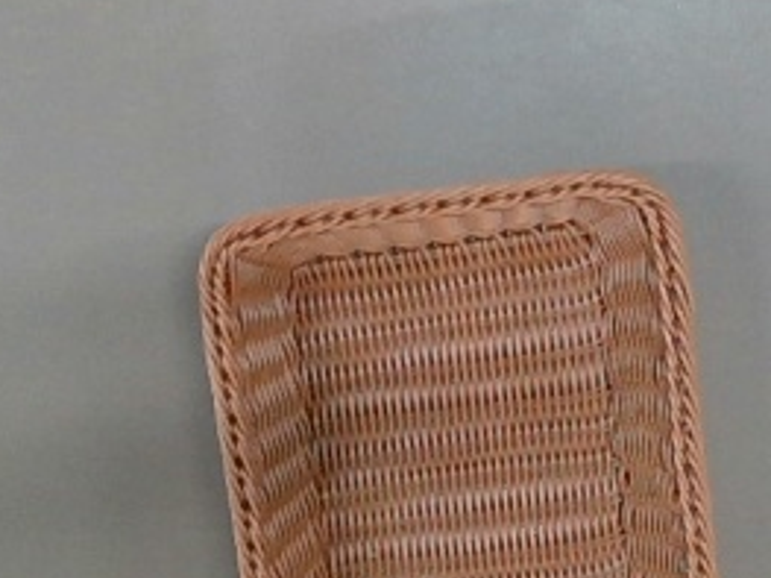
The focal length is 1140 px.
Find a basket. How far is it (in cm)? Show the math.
Position in the image: (452, 374)
Endpoints: (238, 536), (704, 481)
Span in pixels = sqrt((704 - 238)**2 + (536 - 481)**2) = 469 px
Physical span ~ 24.3 cm
Depth = focal length * physical span / span in pixels = 1140 * 24.3 / 469 = 59.1 cm
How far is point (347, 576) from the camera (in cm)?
64.8
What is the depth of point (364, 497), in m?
0.643
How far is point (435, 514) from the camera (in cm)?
64.4
